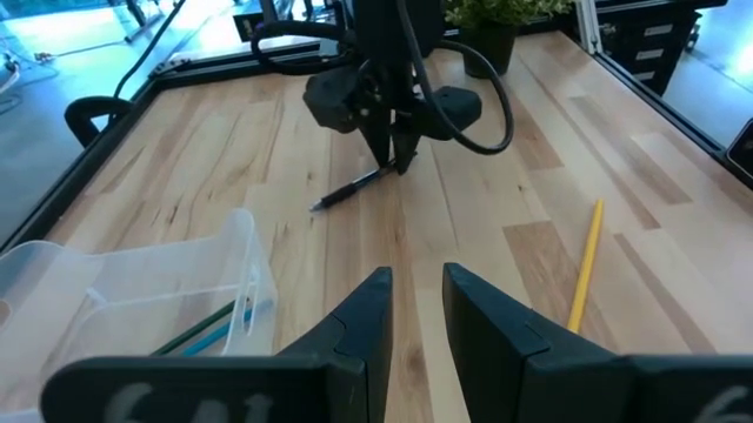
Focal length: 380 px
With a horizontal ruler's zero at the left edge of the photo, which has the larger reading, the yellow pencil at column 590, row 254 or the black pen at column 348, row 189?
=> the yellow pencil
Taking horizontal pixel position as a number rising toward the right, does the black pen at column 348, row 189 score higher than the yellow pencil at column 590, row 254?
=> no
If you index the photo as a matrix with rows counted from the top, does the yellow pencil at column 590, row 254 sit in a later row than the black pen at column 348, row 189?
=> yes
